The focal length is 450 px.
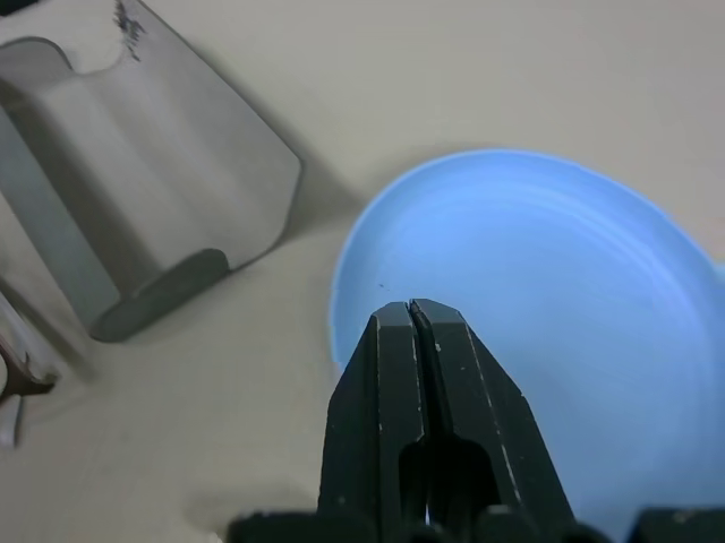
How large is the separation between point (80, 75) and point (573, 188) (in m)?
0.272

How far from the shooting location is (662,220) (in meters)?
0.205

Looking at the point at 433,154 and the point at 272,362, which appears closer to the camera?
the point at 272,362

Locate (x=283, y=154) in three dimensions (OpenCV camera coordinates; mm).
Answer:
(-35, -56, 214)

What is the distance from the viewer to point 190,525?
15.6 centimetres

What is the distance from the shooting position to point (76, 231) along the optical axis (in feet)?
0.607

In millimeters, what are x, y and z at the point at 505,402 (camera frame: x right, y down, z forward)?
(23, 20, 68)

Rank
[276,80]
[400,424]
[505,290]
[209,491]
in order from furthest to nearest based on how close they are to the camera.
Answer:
[276,80], [505,290], [209,491], [400,424]

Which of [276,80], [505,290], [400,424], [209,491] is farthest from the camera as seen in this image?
[276,80]

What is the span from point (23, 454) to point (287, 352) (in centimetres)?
10.1

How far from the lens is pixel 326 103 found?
0.828 ft

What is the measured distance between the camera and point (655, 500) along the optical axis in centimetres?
16.5

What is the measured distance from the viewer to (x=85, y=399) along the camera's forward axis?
17.0cm

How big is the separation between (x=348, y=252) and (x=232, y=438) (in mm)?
86

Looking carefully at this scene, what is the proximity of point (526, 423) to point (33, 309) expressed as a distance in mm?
199

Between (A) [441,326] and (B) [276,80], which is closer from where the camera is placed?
(A) [441,326]

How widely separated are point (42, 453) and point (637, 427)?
0.230 metres

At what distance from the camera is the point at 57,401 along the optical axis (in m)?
0.168

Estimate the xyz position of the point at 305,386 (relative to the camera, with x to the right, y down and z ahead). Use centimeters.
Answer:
(-2.1, 4.7, 18.3)

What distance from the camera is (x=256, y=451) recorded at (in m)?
0.170

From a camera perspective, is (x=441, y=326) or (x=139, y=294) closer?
(x=441, y=326)

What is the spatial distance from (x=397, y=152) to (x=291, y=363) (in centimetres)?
12.8

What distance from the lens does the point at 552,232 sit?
0.217 metres
